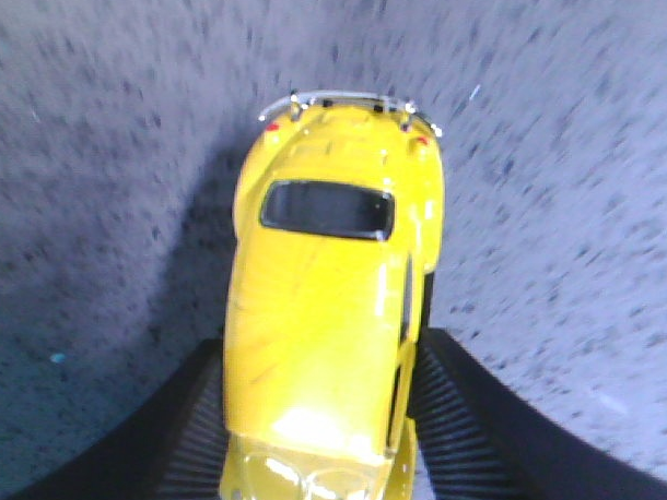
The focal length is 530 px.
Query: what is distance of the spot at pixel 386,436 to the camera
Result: About 10.2 centimeters
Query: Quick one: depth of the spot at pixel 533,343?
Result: About 15.1 centimeters
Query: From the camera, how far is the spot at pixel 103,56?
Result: About 15.4 centimeters
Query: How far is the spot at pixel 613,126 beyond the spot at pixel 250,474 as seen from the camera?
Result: About 3.7 centimeters
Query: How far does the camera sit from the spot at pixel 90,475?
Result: About 6.8 centimeters
